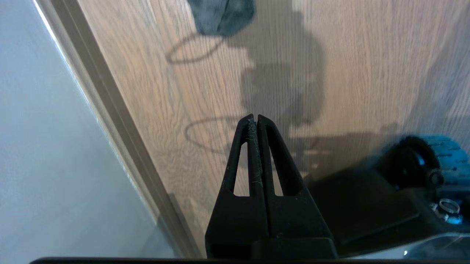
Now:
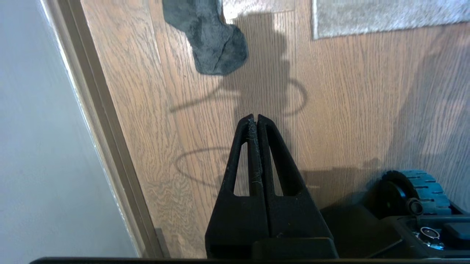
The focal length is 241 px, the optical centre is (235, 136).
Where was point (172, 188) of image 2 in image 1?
[181, 156]
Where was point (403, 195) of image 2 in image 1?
[422, 163]
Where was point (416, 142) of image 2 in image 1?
[443, 104]
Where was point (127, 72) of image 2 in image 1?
[121, 36]
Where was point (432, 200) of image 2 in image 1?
[454, 169]
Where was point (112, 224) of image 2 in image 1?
[125, 195]
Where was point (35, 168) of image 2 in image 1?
[36, 151]
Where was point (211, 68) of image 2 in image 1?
[214, 30]
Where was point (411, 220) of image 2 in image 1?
[430, 192]
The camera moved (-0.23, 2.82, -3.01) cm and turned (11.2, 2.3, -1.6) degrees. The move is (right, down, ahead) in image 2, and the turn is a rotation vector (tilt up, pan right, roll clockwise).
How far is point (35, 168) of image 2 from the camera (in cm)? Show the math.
In image 1: (36, 151)
Lens distortion: small
Corrected for the turn = (36, 151) rotated by (-11.2, -2.3, 1.6) degrees = (12, 195)
Shift in y = 195 - 168 = 27 px
Pixels from centre = 195 - 136 = 59 px
Depth = (focal length × move down - pixels from centre × move ahead) / shift = (241 × 2.82 - 59 × (-3.01)) / 27 = (679.62 - (-177.59)) / 27 = 857.21 / 27 = 31.7 cm
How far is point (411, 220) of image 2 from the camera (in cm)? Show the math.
In image 1: (430, 192)
Lens distortion: small
Corrected for the turn = (430, 192) rotated by (-11.2, -2.3, 1.6) degrees = (425, 248)
Shift in y = 248 - 220 = 28 px
Pixels from centre = 248 - 136 = 112 px
Depth = (focal length × move down - pixels from centre × move ahead) / shift = (241 × 2.82 - 112 × (-3.01)) / 28 = (679.62 - (-337.12)) / 28 = 1016.74 / 28 = 36.3 cm
